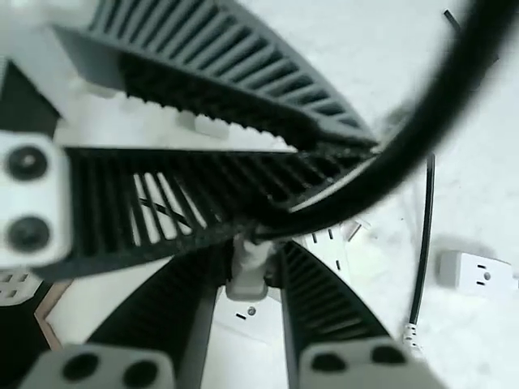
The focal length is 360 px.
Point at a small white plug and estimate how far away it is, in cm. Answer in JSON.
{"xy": [246, 275], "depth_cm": 12.3}
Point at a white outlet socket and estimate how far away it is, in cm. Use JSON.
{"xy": [478, 274], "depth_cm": 25.9}
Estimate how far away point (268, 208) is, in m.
0.074
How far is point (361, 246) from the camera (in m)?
0.273
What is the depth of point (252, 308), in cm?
24.9
